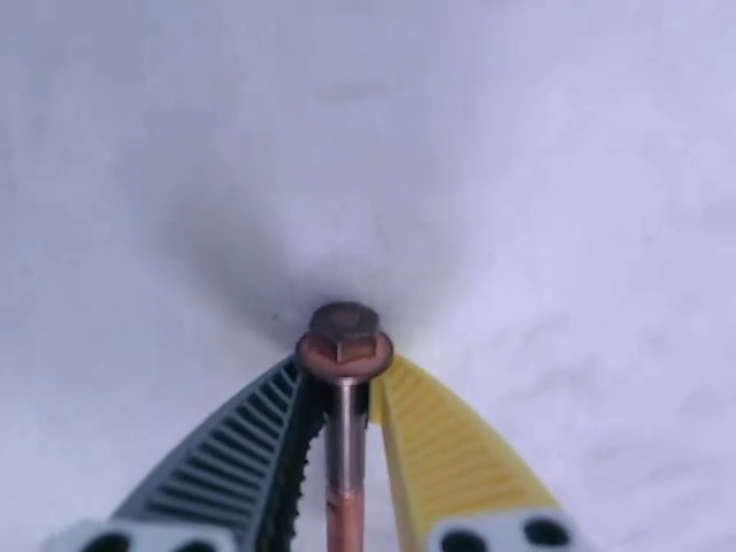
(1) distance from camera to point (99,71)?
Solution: 98 millimetres from the camera.
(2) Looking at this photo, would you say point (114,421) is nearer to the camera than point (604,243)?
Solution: no
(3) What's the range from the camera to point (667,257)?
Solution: Estimated at 111 millimetres.
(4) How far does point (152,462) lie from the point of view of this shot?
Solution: 142 millimetres, roughly.
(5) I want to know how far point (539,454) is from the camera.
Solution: It's roughly 135 millimetres from the lens.
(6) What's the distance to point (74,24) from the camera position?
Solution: Roughly 95 millimetres from the viewpoint.
